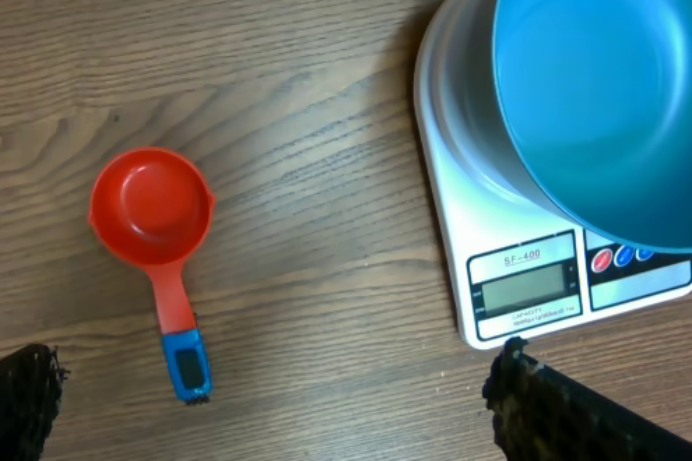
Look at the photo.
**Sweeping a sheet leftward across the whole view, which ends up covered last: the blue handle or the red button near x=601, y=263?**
the blue handle

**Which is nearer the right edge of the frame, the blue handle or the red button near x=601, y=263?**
the red button

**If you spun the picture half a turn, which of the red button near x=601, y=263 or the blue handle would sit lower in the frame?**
the red button

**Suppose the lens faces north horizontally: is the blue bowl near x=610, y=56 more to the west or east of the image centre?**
east

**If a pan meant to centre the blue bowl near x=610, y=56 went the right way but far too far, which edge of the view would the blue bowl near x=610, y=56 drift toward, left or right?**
left

